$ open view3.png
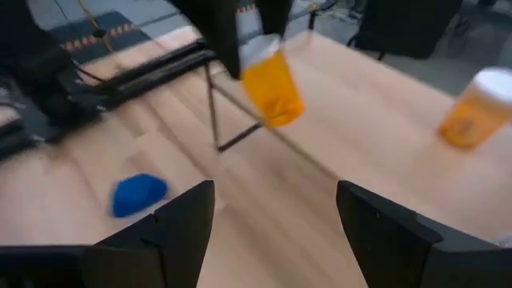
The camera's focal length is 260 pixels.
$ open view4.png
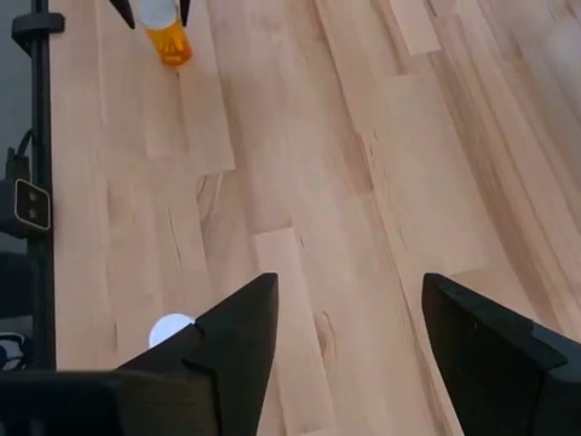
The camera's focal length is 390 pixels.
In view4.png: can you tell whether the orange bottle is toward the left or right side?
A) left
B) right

A)

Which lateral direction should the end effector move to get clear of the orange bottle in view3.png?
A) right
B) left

B)

